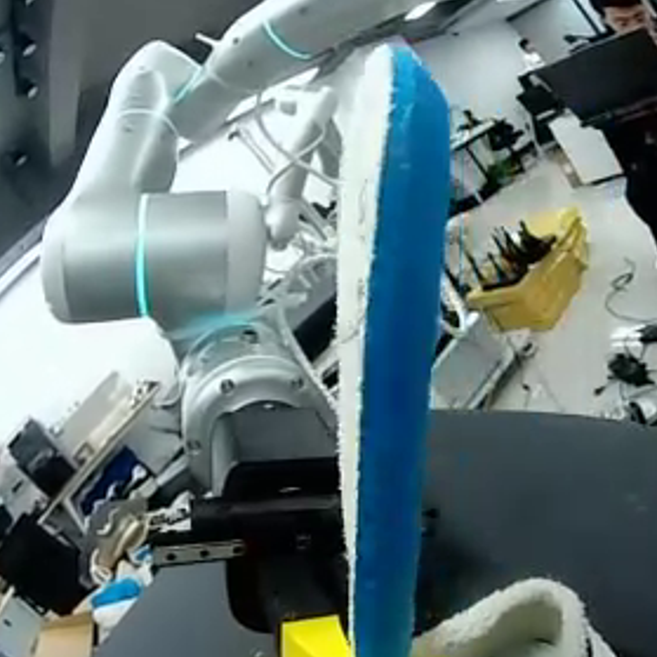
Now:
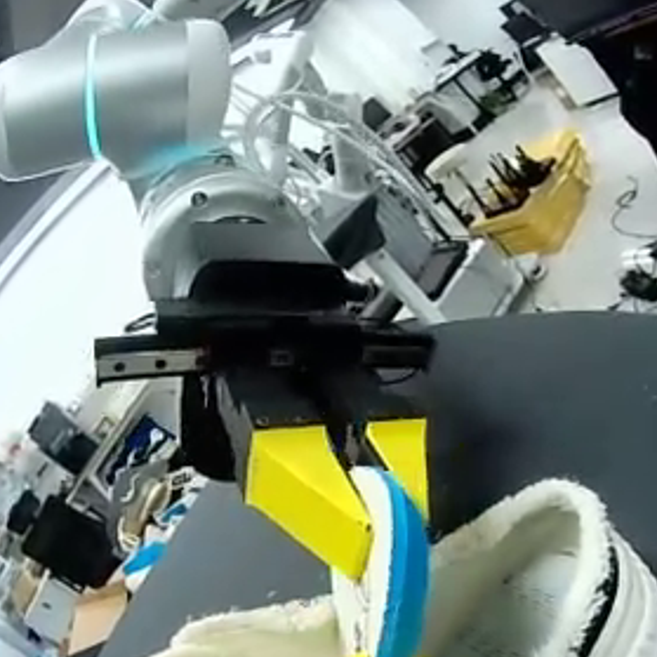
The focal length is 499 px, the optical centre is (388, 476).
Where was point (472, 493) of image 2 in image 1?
[465, 584]
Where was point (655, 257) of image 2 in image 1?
[645, 342]
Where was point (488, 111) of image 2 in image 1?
[495, 181]
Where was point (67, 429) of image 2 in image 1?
[46, 450]
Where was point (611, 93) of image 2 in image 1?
[616, 173]
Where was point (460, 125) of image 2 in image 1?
[466, 193]
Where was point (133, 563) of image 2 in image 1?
[102, 596]
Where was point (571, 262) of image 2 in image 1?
[561, 341]
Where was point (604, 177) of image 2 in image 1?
[601, 258]
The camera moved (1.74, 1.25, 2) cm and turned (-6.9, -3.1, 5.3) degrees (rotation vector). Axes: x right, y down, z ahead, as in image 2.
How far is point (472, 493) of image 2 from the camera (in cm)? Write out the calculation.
Match in image 1: (465, 584)
Lens distortion: small
Corrected for the turn = (465, 584) rotated by (6.9, 3.1, -5.3) degrees = (498, 515)
Shift in x = 498 - 472 = 26 px
Pixels from centre = 498 - 388 = 110 px
Depth = (focal length * move right - pixels from centre * move ahead) / shift = (499 * 1.74 - 110 * 2) / 26 = (868.26 - 220) / 26 = 648.26 / 26 = 24.9 cm
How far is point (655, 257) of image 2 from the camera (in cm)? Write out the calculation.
Match in image 1: (645, 342)
Lens distortion: too large to triangulate
Estimated depth ~ 140.5 cm
